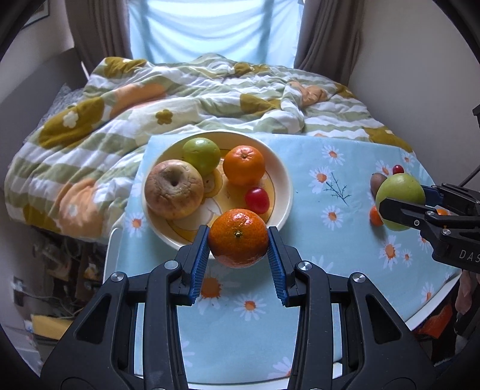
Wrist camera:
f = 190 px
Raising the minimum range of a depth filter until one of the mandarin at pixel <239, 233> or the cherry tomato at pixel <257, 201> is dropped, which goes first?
the mandarin
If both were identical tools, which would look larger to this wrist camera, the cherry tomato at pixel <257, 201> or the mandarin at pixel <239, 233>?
the mandarin
